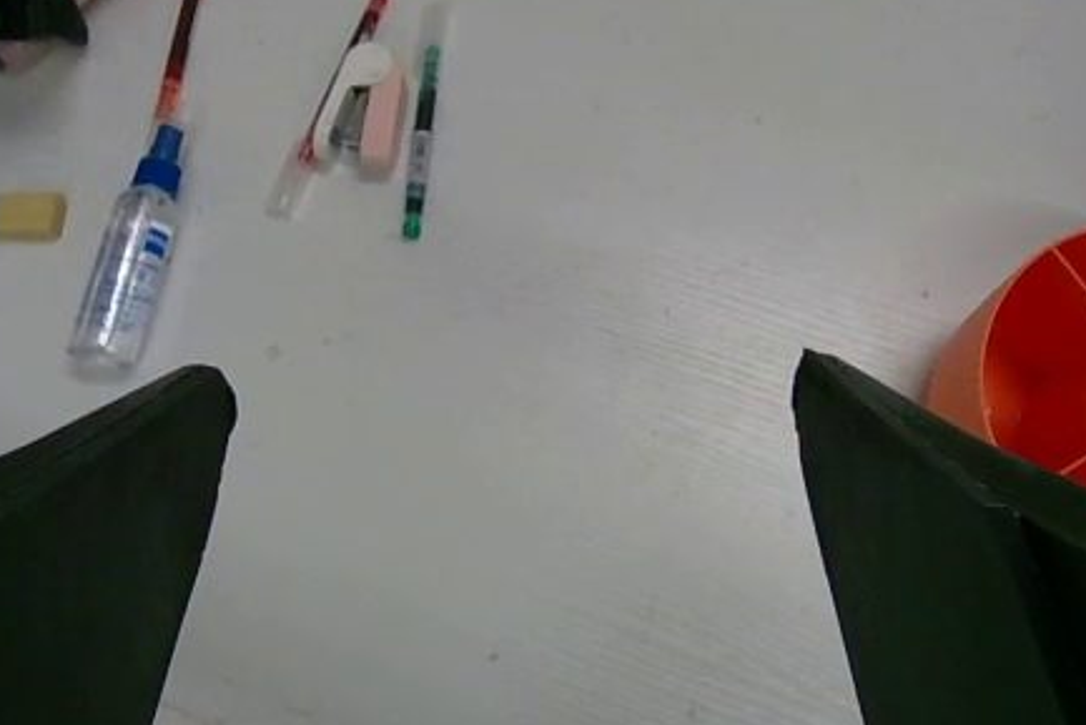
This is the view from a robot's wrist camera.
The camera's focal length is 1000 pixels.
How wide is the blue-capped bottle where the fingers would close on it?
approximately 3.4 cm
How big is the blue-capped bottle along its longest side?
approximately 12.8 cm
Give me the depth of the blue-capped bottle.
approximately 49.4 cm
Can you measure the eraser near x=23, y=214 to the blue-capped bottle near x=134, y=252?
approximately 7.2 cm
